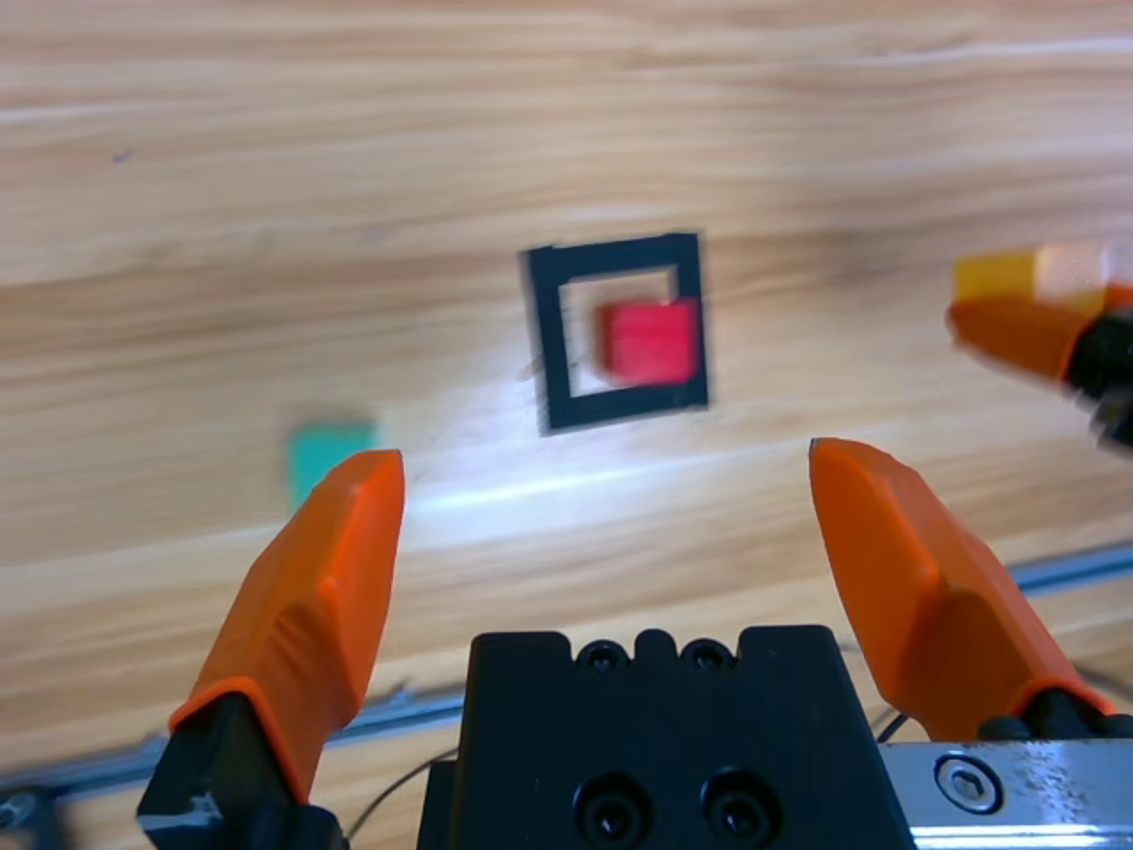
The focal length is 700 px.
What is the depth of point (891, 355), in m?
0.43
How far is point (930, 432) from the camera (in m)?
0.44
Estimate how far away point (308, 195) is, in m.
0.35
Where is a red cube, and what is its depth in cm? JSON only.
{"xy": [647, 337], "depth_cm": 35.4}
